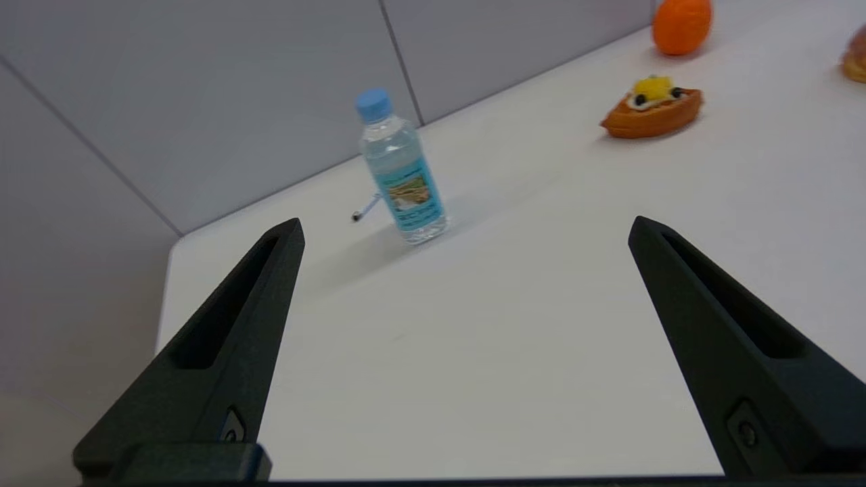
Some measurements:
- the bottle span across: 5.3 cm.
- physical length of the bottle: 17.4 cm.
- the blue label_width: 5.3 cm.
